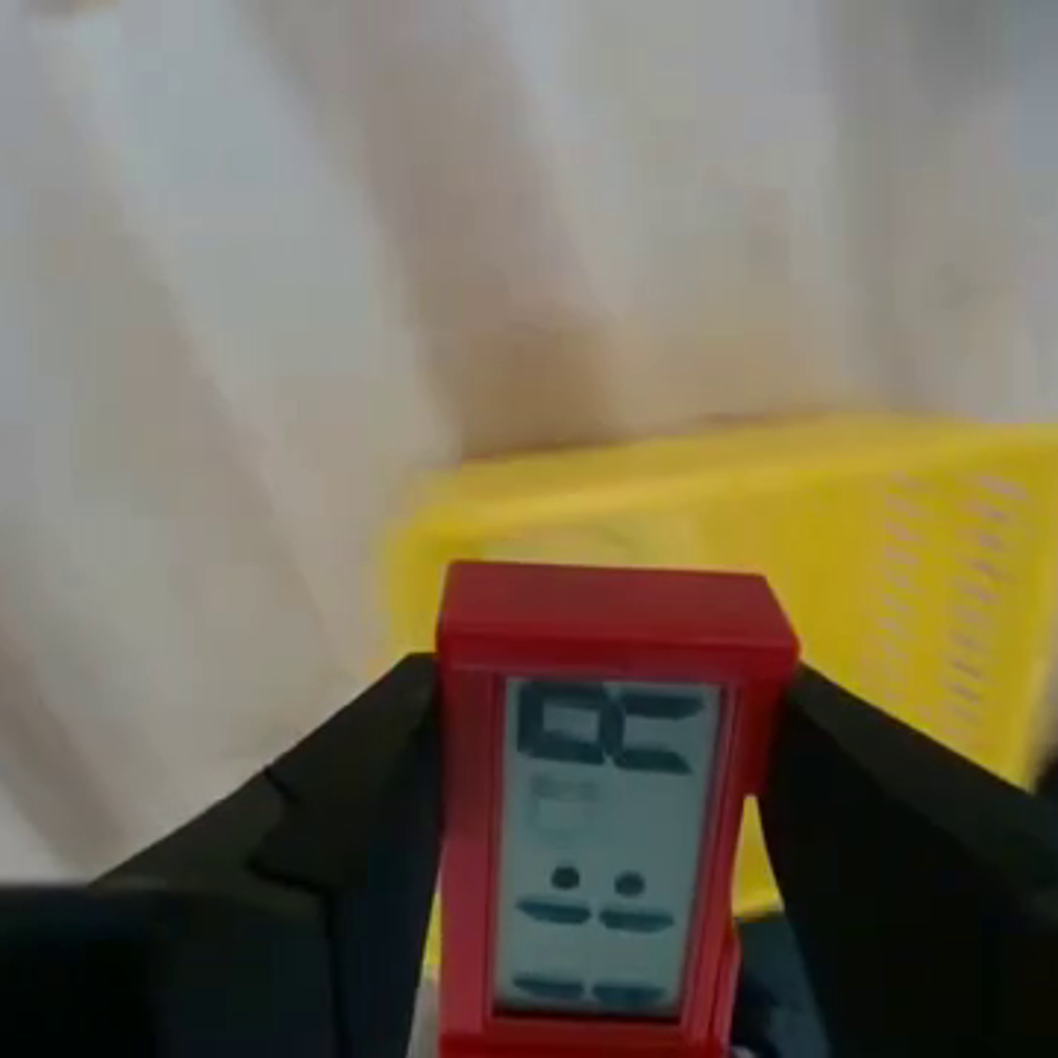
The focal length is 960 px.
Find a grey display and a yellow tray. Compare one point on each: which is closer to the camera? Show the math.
Grey display: pixel (609, 739), depth: about 9.5 cm
Yellow tray: pixel (897, 515), depth: about 25.5 cm
Compare the depths: 9.5 < 25.5
Closer to the camera: grey display
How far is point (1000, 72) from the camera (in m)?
0.23
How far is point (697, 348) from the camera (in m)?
0.23
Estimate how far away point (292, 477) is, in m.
0.22
